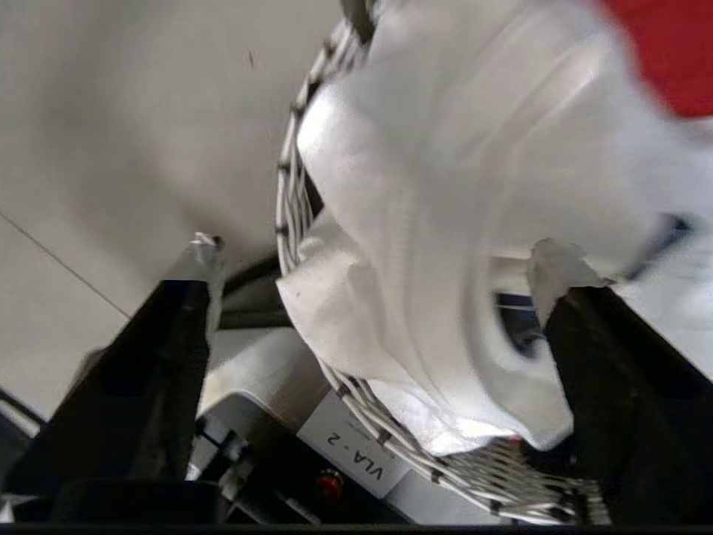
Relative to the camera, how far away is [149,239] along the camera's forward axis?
0.754 metres

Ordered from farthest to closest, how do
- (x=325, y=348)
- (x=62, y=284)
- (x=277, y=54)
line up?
(x=62, y=284) → (x=277, y=54) → (x=325, y=348)

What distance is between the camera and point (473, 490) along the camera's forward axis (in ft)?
1.068

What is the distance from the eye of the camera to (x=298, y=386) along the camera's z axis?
0.449 meters

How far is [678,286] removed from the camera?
0.618 ft

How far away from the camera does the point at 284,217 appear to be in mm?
328

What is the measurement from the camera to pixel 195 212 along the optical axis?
0.722 m

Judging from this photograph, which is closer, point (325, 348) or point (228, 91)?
point (325, 348)

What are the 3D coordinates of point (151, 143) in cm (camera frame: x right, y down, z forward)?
(-30.6, -18.4, 70.8)

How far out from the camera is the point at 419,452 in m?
0.337

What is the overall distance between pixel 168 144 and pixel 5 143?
1.017 ft

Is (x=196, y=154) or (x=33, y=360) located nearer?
(x=196, y=154)

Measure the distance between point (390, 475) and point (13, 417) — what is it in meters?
0.307

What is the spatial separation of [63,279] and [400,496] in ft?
2.260

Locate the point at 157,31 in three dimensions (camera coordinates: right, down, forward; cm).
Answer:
(-27.8, -32.8, 66.2)

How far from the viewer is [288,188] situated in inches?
12.67

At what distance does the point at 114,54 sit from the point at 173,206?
231 mm

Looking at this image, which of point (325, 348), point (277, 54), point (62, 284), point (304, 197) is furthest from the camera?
point (62, 284)

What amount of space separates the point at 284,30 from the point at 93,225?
438 mm

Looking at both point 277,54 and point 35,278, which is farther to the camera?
point 35,278

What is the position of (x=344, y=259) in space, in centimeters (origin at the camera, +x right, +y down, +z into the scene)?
(-0.7, -0.4, 25.5)

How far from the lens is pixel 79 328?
33.13 inches

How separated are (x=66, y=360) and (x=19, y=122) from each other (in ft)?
1.375
